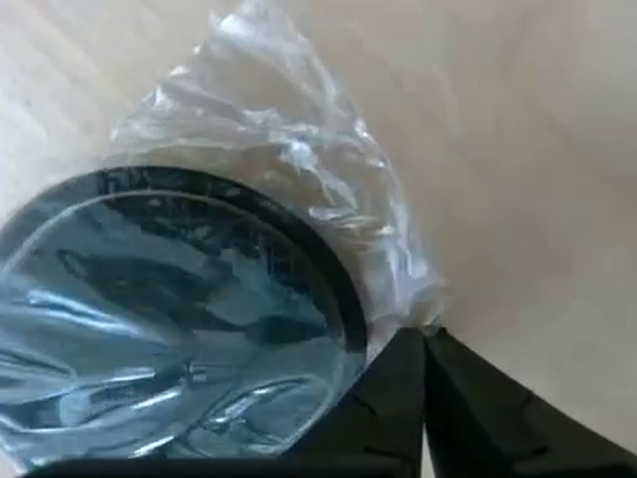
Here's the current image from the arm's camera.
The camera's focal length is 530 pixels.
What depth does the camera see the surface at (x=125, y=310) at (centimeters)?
Estimated at 11 cm.

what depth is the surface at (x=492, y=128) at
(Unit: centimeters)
Depth: 9 cm.

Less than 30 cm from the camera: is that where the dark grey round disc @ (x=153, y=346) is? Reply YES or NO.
YES

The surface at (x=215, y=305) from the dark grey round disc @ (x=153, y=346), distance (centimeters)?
Best guess: 2 cm.

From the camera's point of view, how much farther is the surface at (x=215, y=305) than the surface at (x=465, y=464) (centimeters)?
by 4 cm

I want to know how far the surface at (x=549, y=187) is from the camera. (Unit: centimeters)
9 cm, roughly.

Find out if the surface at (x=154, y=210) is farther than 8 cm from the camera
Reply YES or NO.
YES

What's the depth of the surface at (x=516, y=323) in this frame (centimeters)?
10 cm or so.

